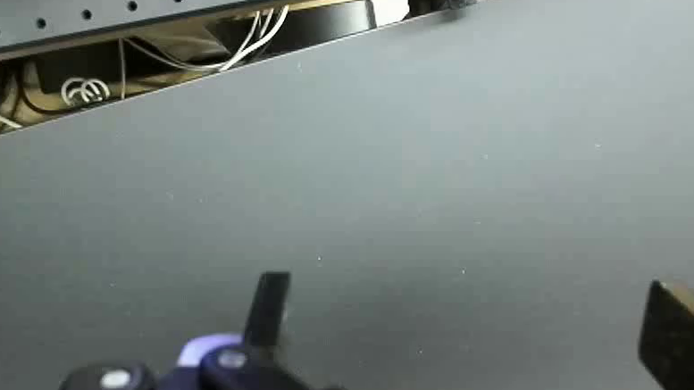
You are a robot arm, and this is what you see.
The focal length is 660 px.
Q1. How much extra distance from the camera does the point at 692,185 have compared with the point at 201,359? Measure in cm. Reply in plain English.
A1. The point at 692,185 is 38.8 centimetres farther back.

